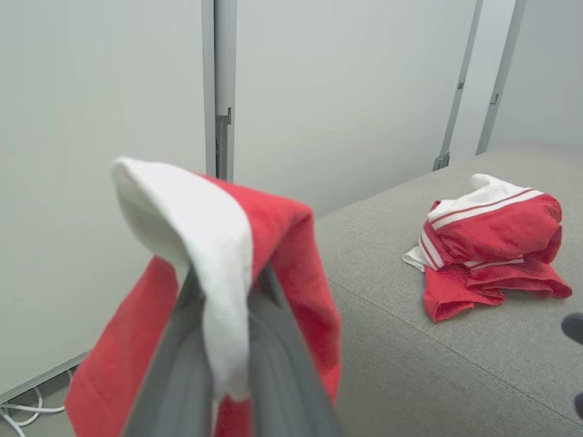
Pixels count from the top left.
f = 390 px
- What's the depth of pixel column 515, row 52 in this frame in mm? Digits only.
= 1330
- Depth estimate for pixel column 522, row 121, please. (in mm) Digits only.
= 1378
- Which has the larger distance to the camera, pixel column 292, row 351 or pixel column 325, row 99?
= pixel column 325, row 99
- Is pixel column 375, row 268 less than 1000 millimeters away from where the picture was taken?
= yes
- From the camera, how far is pixel column 340, row 202 in mm? Digits only.
= 1208
- Check: pixel column 201, row 152 nearer than 1000 millimeters to camera?
= yes
